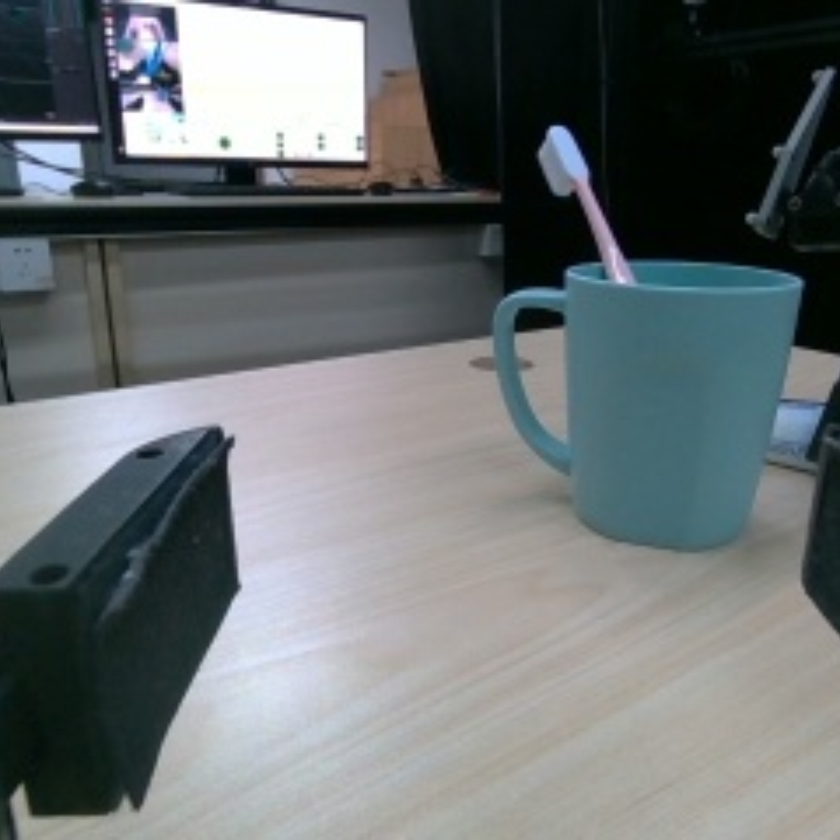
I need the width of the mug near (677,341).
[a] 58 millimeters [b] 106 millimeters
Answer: b
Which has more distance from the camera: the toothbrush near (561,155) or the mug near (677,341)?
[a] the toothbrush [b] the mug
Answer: a
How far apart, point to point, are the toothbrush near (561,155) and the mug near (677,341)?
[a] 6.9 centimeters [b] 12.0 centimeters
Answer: b
